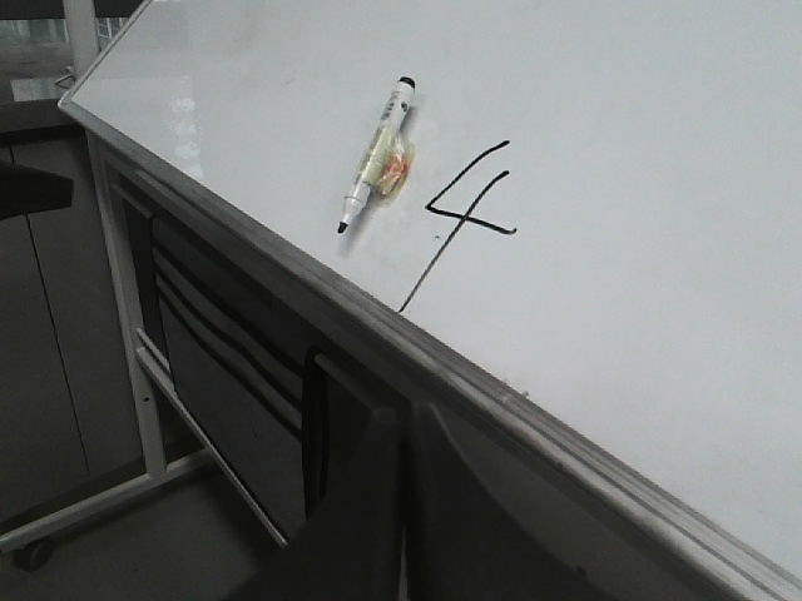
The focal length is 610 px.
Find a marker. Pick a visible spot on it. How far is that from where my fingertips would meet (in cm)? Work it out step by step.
Where the fingertips would meet: at (409, 454), depth ≈ 11.7 cm
Marker: at (374, 159), depth ≈ 42.5 cm
Ahead = object depth − fingertip depth = 42.5 − 11.7 = 30.8 cm
Right of the fingertips ≈ -2.3 cm
Down from the fingertips ≈ -12.1 cm
Straight-line distance = √(ahead² + right² + down²) = √(30.8² + (-2.3)² + (-12.1)²) = 33.2 cm
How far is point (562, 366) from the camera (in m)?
0.314
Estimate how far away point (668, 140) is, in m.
0.339
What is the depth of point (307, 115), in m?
0.538
